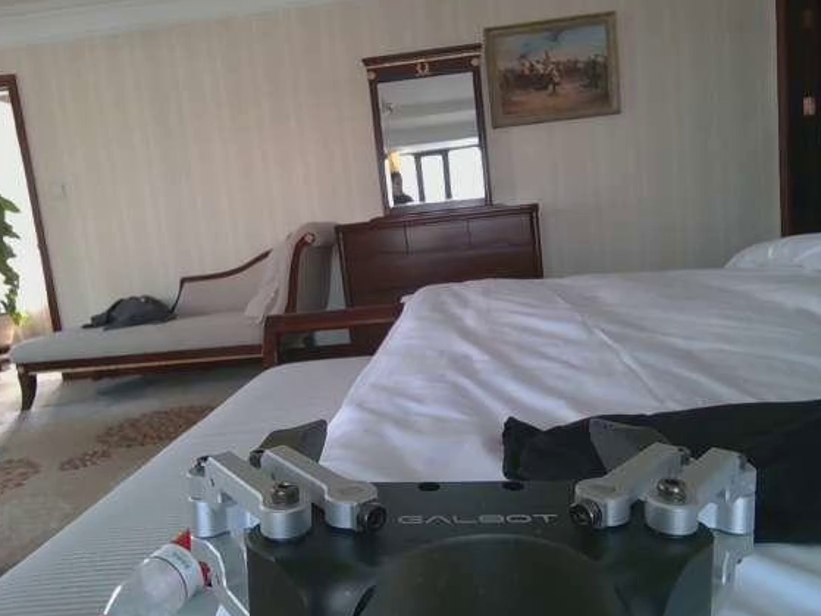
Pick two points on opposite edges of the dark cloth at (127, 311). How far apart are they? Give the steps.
Physical size ≈ 47.1 cm
Opposite edges: (91, 317), (167, 306)
Size in pixels = √((167 − 91)² + (317 − 306)²) = 77 px
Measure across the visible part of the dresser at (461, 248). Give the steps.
Physical size ≈ 114.3 cm
Opposite edges: (341, 265), (537, 238)
Size in pixels = √((537 − 341)² + (265 − 238)²) = 198 px
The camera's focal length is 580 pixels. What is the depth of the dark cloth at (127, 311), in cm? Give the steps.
Depth = focal length × physical size / size in pixels = 580 × 47.1 / 77 = 354.8 cm
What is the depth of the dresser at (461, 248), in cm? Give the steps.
Depth = focal length × physical size / size in pixels = 580 × 114.3 / 198 = 334.8 cm
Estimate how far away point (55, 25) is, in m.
3.756
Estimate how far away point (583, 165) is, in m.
3.689
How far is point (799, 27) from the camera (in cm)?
336.7
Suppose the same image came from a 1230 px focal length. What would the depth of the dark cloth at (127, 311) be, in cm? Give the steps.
Depth = focal length × physical size / size in pixels = 1230 × 47.1 / 77 = 752.4 cm
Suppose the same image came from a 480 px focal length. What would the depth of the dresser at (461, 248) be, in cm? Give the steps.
Depth = focal length × physical size / size in pixels = 480 × 114.3 / 198 = 277.1 cm
